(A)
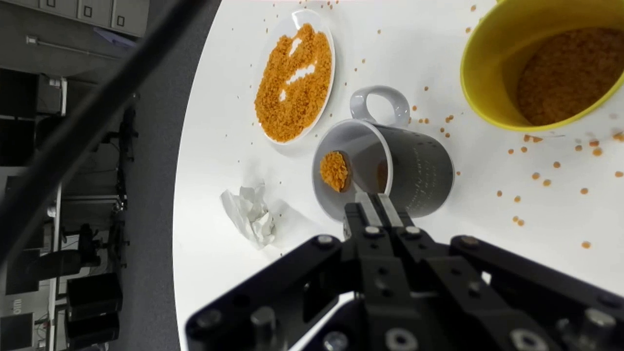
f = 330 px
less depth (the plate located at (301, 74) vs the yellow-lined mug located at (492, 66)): the yellow-lined mug
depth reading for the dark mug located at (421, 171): 26.8 centimetres
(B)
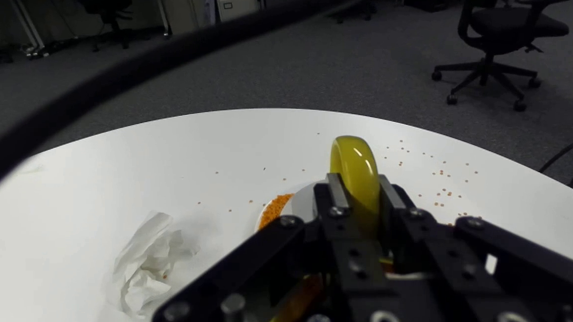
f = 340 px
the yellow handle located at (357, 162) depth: 15.5 centimetres
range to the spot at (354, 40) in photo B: 340.4 centimetres
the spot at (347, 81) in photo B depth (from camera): 262.2 centimetres
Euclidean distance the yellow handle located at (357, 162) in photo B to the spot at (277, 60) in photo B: 309.2 centimetres
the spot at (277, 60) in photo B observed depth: 310.3 centimetres
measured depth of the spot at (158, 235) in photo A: 331.2 centimetres
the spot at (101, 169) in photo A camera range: 448.6 centimetres
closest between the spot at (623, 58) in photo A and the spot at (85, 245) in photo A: the spot at (623, 58) in photo A
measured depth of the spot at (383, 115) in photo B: 215.7 centimetres
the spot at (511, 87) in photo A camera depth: 25.3 centimetres
